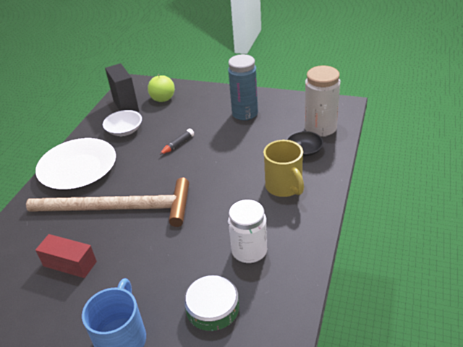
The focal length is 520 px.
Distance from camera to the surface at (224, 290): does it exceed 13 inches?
Yes.
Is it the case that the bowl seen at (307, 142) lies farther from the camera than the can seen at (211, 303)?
Yes.
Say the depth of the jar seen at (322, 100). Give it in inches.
Somewhere near 42.4 inches.
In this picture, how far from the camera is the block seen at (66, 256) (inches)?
The block seen at (66, 256) sits about 34.4 inches away.
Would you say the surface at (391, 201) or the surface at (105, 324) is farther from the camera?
That would be the surface at (391, 201).
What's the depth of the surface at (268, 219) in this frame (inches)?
Somewhere near 38.0 inches.
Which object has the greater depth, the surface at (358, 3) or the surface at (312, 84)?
The surface at (358, 3), it's more distant.
